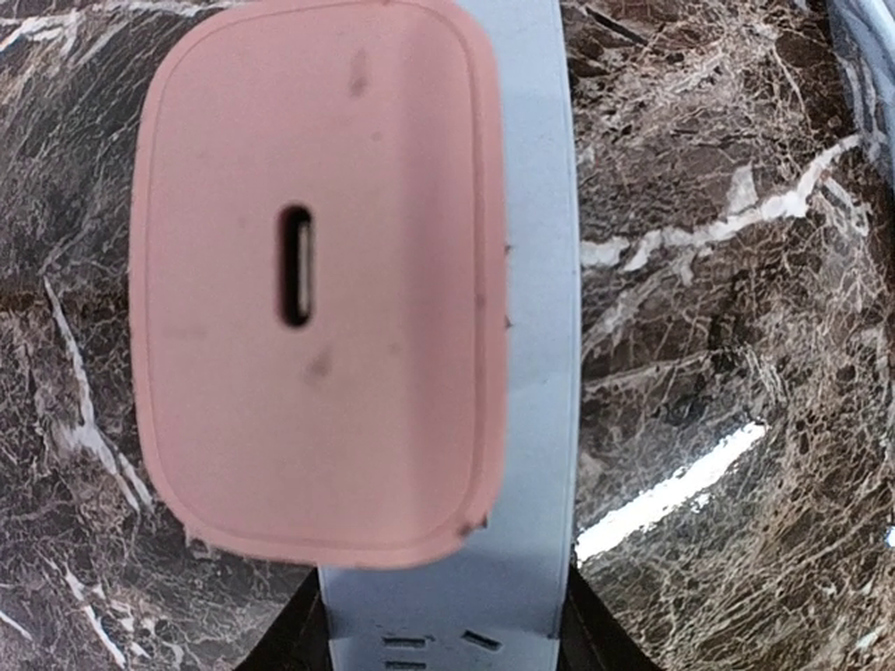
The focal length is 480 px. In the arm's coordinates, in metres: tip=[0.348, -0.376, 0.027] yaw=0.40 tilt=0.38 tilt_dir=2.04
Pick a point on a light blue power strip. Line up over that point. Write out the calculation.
Light blue power strip: pixel (480, 608)
Where the gripper would land: (447, 591)
Gap right in the image ~ 0.006 m
Gap up in the image ~ 0.007 m (as if seen from straight overhead; perspective puts the point's pixel below the landing spot)
Image right, in the arm's axes = (cos(yaw), sin(yaw)) = (cos(0.40), sin(0.40)) = (0.921, 0.389)
Image up, in the arm's axes = (-sin(yaw), cos(yaw)) = (-0.389, 0.921)
Move = gap right * image right + gap up * image up = 0.006 * (0.921, 0.389) + 0.007 * (-0.389, 0.921) = (0.003, 0.009) m
Goal = tip + move = (0.348, -0.376) + (0.003, 0.009) = (0.351, -0.367) m
Distance to move = sqrt(0.003**2 + 0.009**2) = 0.009 m
Lined up already (within 0.02 m)? 0.009 < 0.02, so yes
